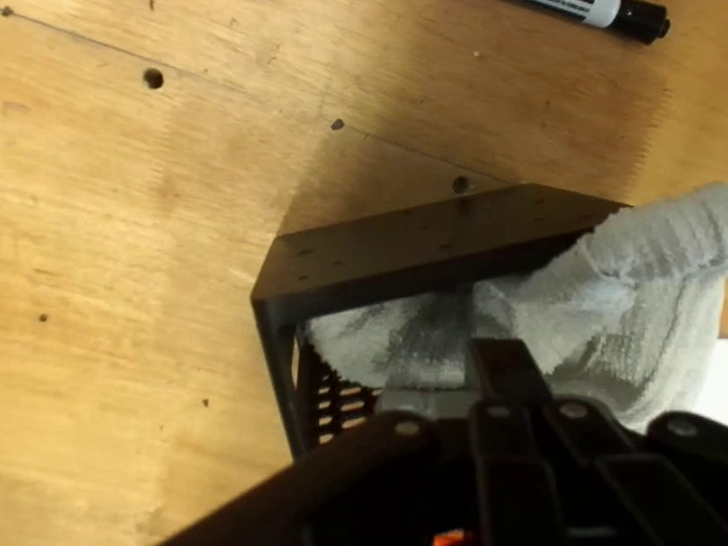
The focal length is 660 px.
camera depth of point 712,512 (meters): 0.09
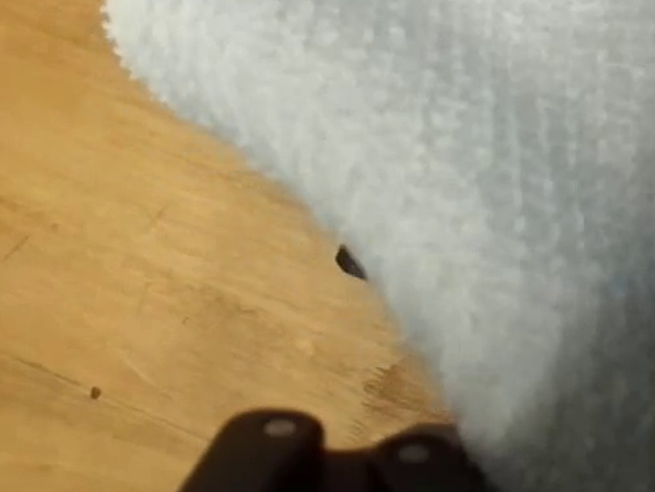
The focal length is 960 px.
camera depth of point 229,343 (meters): 0.45
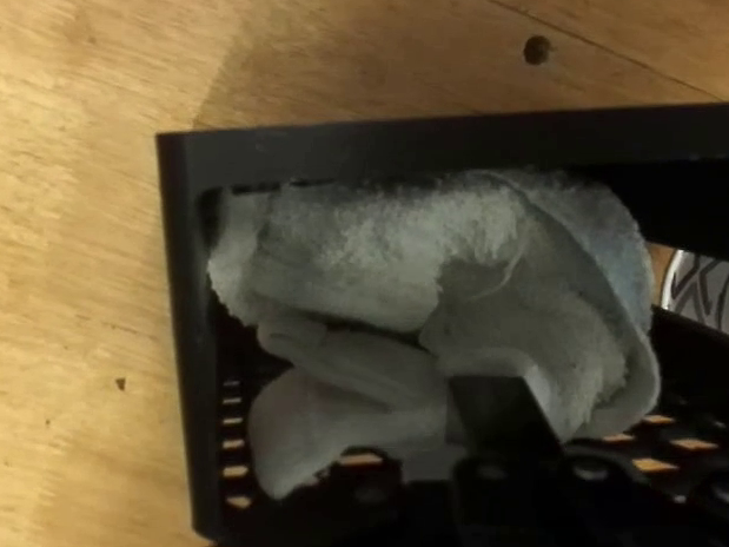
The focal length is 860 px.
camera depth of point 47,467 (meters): 0.29
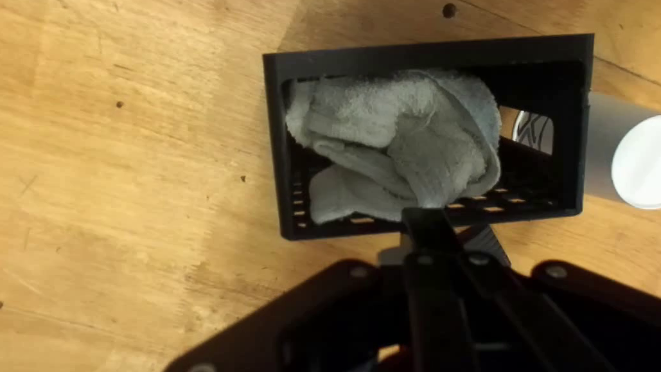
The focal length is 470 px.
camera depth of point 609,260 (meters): 0.37
